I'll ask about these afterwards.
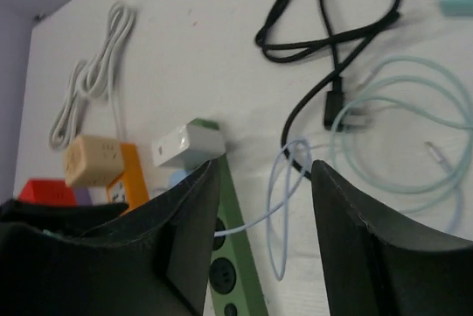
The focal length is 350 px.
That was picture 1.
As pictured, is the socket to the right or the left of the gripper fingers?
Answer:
Left
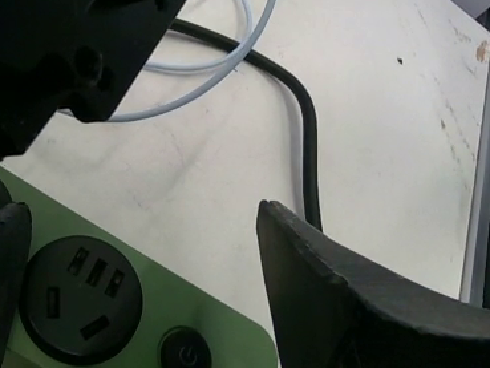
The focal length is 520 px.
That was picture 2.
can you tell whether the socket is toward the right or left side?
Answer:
Left
